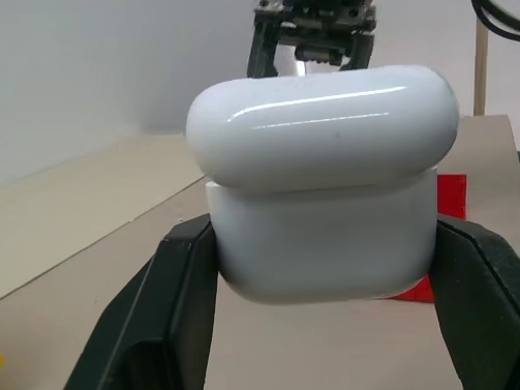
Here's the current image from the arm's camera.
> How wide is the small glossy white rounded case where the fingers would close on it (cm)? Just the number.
4.7
